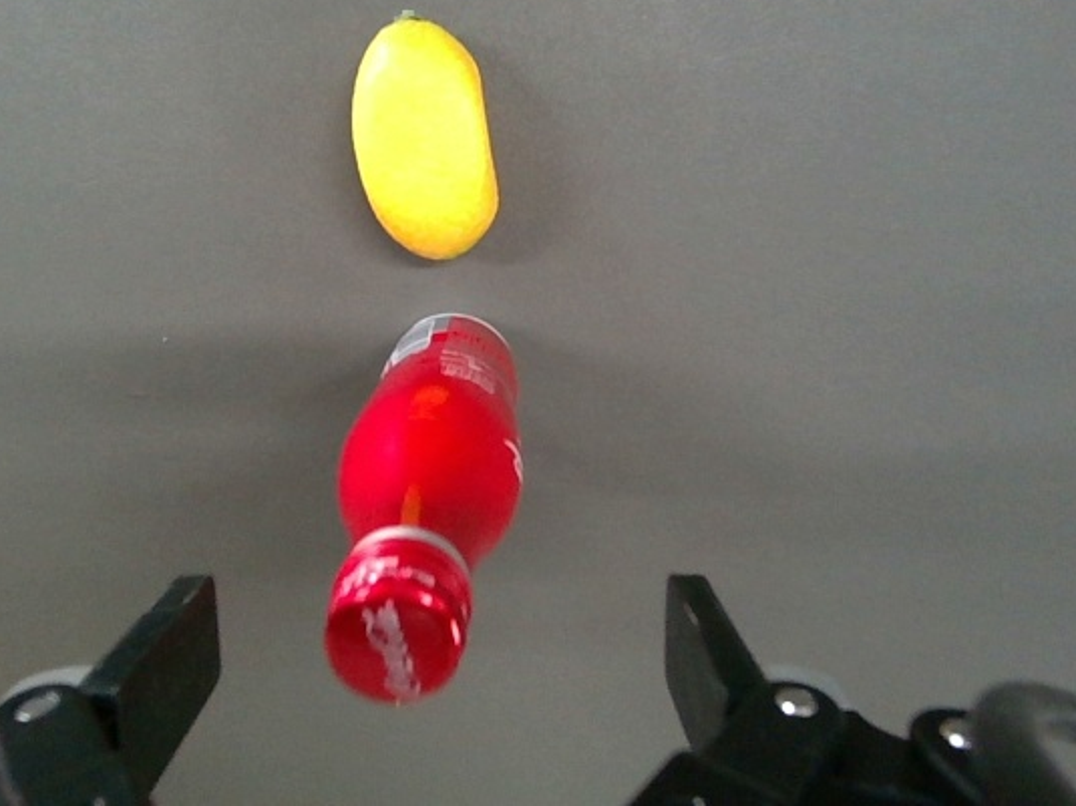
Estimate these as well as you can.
### Which one's further back, the coke bottle or the lemon?
lemon

### Let me know the length of the lemon. Report lengths in centimetres. A rough figure will do. Just the number.
8

### The lemon less wide than 2 centimeters?
No.

